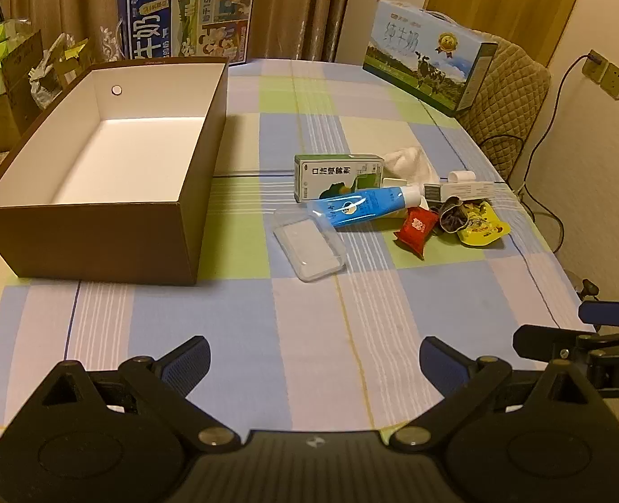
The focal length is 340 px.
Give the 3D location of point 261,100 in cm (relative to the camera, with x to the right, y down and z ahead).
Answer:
(-9.1, -28.4, 58.2)

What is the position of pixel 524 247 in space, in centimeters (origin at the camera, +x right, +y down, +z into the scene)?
(33.6, -0.8, 44.6)

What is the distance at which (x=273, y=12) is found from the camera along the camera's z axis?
1272 millimetres

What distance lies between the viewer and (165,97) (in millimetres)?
461

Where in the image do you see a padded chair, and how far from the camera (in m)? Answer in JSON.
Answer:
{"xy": [508, 104], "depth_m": 0.852}

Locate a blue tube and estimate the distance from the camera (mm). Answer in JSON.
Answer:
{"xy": [360, 207], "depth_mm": 402}

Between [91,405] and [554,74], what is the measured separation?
120.2 cm

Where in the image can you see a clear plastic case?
[310, 247]

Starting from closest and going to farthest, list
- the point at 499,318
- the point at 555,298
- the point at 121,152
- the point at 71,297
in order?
the point at 71,297 < the point at 499,318 < the point at 555,298 < the point at 121,152

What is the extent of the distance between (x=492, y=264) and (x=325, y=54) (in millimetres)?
1421

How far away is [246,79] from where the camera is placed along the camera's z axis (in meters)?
0.632

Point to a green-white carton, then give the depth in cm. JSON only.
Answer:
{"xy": [336, 175], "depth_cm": 41.1}

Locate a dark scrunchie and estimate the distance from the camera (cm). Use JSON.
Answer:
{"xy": [453, 216], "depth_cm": 40.6}

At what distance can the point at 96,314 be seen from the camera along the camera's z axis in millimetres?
284

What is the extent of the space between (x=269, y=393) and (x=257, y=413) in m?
0.021

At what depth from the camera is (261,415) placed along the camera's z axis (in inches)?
10.26

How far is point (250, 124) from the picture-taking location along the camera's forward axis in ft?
1.728

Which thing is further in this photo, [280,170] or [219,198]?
[280,170]

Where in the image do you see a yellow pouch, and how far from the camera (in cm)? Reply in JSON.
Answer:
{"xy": [480, 226], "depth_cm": 43.3}

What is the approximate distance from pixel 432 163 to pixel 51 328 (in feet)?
1.964

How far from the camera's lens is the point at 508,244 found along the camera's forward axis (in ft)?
1.453

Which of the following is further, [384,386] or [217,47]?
[217,47]

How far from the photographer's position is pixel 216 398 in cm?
26.3
